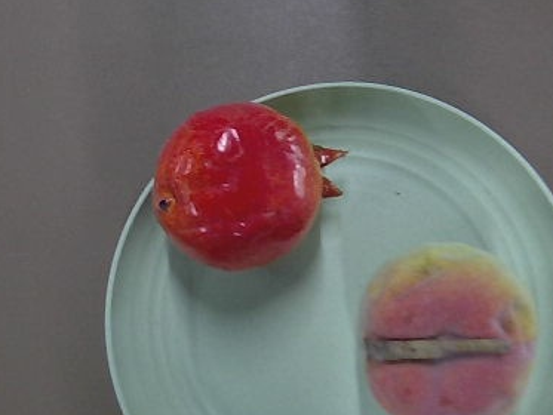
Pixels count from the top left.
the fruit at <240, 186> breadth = 7.5 centimeters
